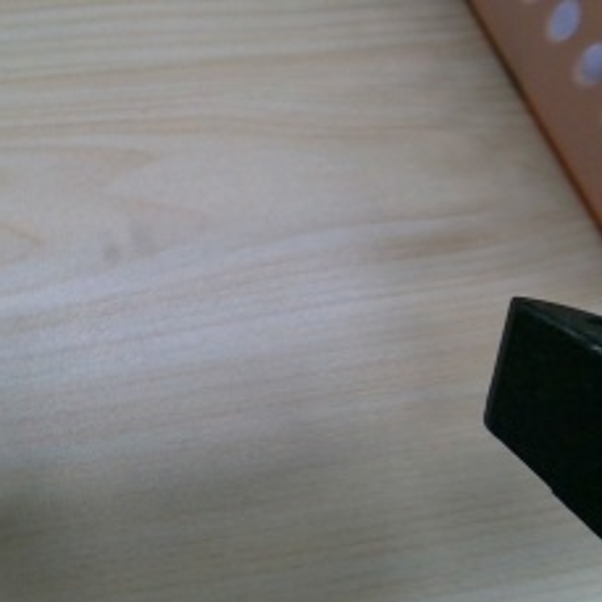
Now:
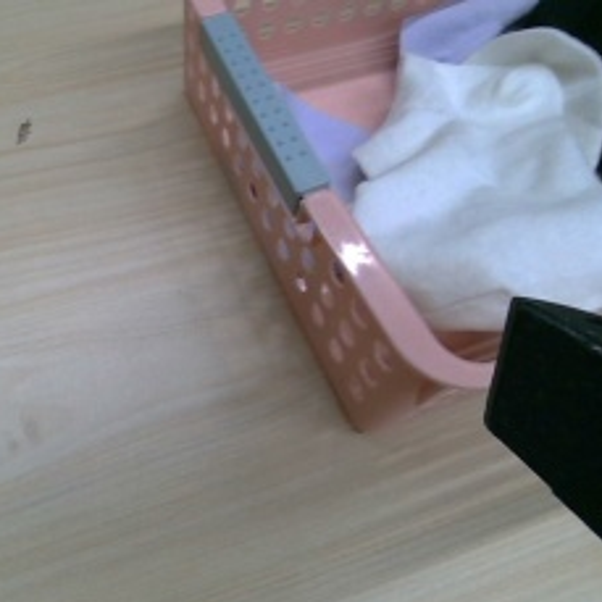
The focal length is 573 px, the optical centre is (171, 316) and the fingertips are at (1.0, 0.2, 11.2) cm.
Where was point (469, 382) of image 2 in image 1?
out of view
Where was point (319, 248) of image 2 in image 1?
out of view
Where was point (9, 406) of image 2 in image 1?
[109, 199]
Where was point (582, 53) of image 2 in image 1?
out of view
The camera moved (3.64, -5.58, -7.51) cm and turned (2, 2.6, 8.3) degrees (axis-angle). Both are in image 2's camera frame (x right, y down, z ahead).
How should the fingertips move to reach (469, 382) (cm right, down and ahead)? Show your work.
In image 1: out of view, so can't triangulate
Depth by eye ≈ 13.6 cm
Right of the camera = (x - centre x) × depth / focal length = (469 - 171) × 13.6 / 573 = 7.1 cm
Down from the camera = (y - centre y) × depth / focal length = (382 - 316) × 13.6 / 573 = 1.6 cm
From the fingertips = (right, down, depth) - fingertips = (7.1, 1.6, 13.6) - (1.0, 0.2, 11.2) = (6.1, 1.4, 2.4) cm
Between the fingers? no
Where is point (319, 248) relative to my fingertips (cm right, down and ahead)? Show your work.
In image 1: out of view, so can't triangulate
Depth by eye ≈ 18.9 cm
Right of the camera = (x - centre x) × depth / focal length = (319 - 171) × 18.9 / 573 = 4.9 cm
Down from the camera = (y - centre y) × depth / focal length = (248 - 316) × 18.9 / 573 = -2.2 cm
From the fingertips = (right, down, depth) - fingertips = (4.9, -2.2, 18.9) - (1.0, 0.2, 11.2) = (3.9, -2.4, 7.7) cm
Between the fingers? no
